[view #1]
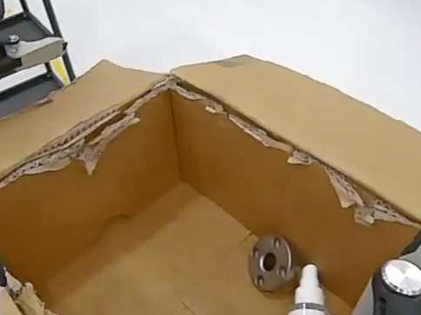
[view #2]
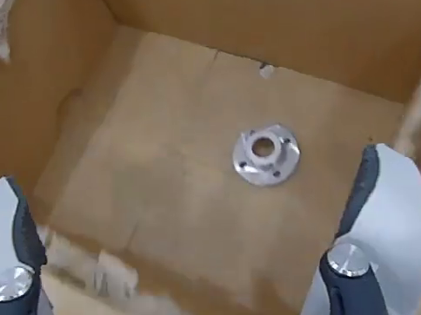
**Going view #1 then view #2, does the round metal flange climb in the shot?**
yes

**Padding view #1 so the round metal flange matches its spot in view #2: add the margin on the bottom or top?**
bottom

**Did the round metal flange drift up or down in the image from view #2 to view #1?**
down

